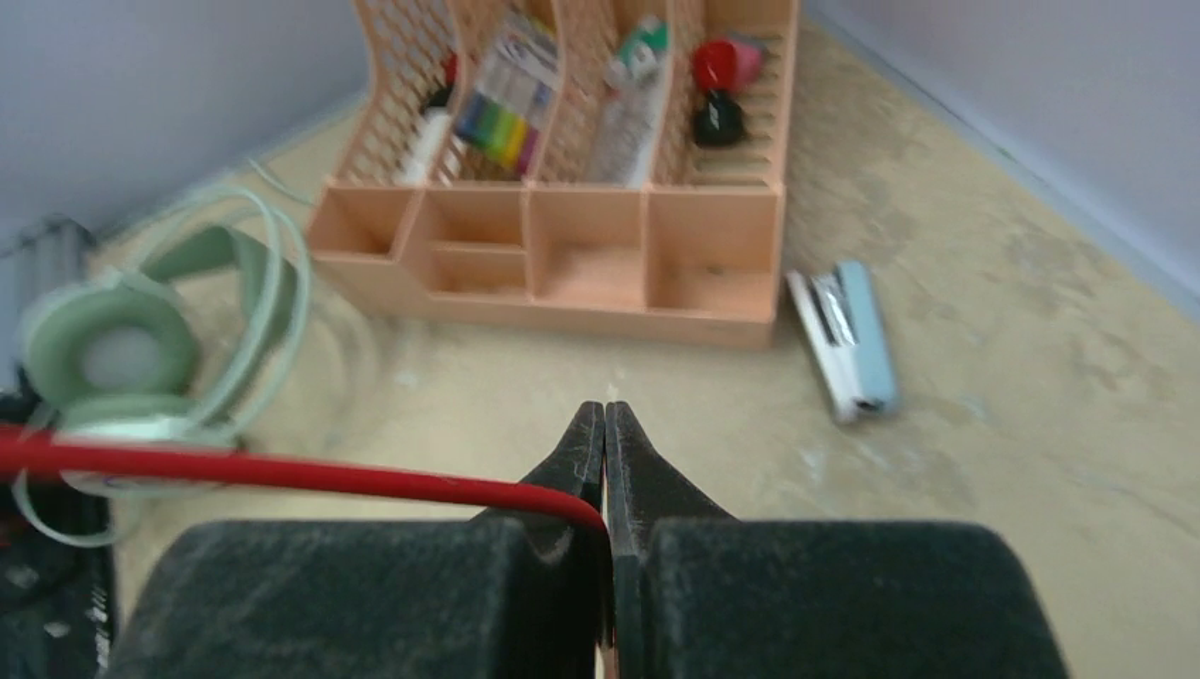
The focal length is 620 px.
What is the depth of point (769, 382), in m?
0.407
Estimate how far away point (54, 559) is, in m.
0.446
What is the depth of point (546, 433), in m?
0.425
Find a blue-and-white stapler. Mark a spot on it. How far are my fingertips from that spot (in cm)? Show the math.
Where the fingertips would meet: at (604, 412), depth: about 15.0 cm
Blue-and-white stapler: at (835, 297), depth: about 39.8 cm
Forward = object depth - fingertip depth = 39.8 - 15.0 = 24.8 cm
Right of the fingertips: about 14.7 cm
Down from the fingertips: about -4.9 cm
Straight-line distance = sqrt(forward^2 + right^2 + down^2) = sqrt(24.8^2 + 14.7^2 + (-4.9)^2) = 29.2 cm
